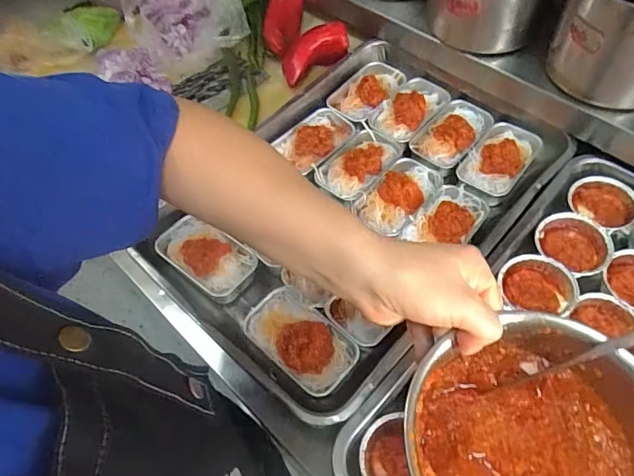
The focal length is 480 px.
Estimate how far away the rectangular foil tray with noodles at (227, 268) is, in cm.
56.6
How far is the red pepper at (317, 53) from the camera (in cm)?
70.7
